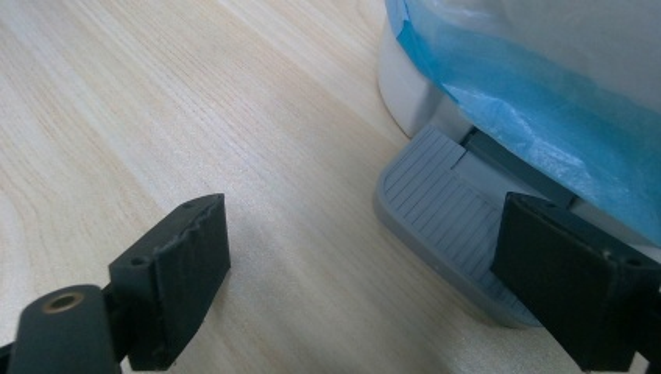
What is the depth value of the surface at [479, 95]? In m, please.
0.096 m

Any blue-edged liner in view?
yes

